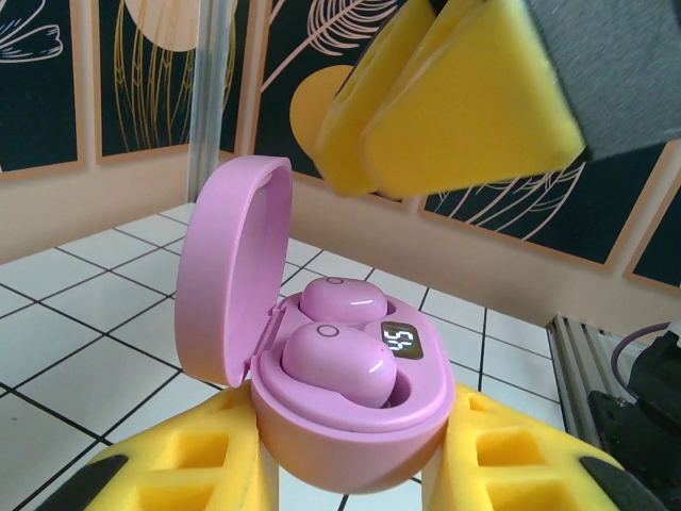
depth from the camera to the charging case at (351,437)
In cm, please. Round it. Approx. 6 cm
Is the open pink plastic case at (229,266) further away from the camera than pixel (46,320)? No
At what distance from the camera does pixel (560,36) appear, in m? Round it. Approx. 0.07 m
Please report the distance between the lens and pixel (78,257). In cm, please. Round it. Approx. 58 cm
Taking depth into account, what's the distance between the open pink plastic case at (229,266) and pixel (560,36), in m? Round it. Approx. 0.07 m
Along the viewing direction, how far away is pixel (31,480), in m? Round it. Approx. 0.30 m
